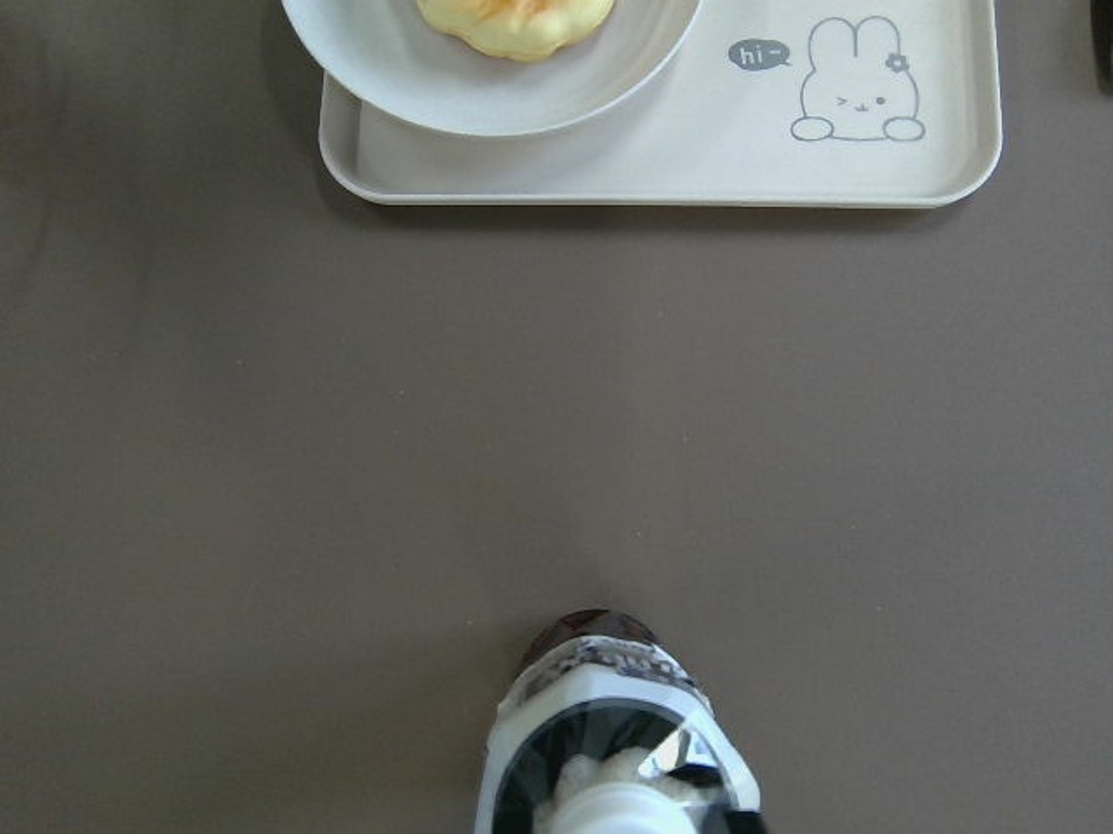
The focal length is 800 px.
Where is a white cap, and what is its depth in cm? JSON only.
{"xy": [616, 807], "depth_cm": 13.8}
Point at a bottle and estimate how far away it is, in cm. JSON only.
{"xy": [609, 742], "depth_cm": 15.6}
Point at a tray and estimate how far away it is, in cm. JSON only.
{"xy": [806, 103], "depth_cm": 37.4}
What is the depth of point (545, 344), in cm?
36.3
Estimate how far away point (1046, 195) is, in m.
0.363
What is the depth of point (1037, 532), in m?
0.340
